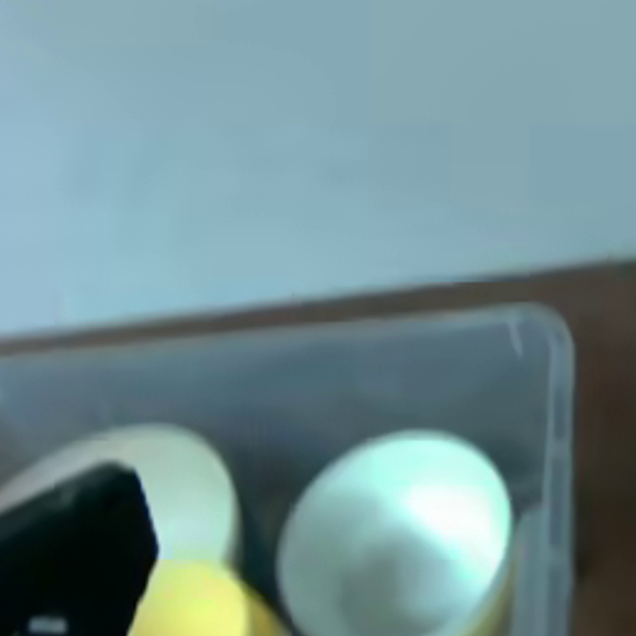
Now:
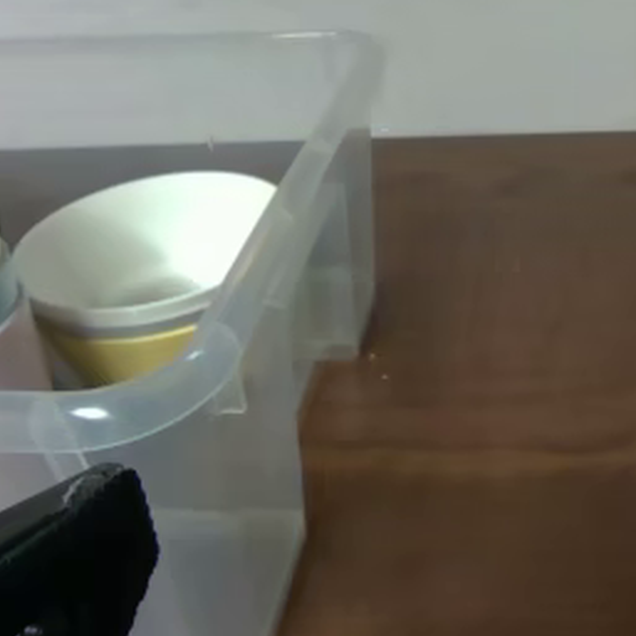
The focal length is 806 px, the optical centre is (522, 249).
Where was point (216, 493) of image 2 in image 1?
out of view
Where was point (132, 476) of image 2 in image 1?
on the gripper
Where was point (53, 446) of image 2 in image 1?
out of view
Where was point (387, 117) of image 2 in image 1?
[544, 253]
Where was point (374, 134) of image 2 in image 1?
[534, 268]
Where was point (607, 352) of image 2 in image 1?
out of view
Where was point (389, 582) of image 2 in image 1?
out of view
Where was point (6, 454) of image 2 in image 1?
out of view
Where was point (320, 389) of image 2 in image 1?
out of view
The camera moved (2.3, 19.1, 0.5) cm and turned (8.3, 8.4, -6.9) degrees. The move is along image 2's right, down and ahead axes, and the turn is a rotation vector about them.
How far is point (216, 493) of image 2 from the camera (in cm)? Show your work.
Match in image 1: out of view, so can't triangulate
Depth by eye ≈ 20.8 cm
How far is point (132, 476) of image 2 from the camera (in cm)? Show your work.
Match in image 1: it moves with the camera, so can't triangulate
Depth by eye ≈ 9.4 cm
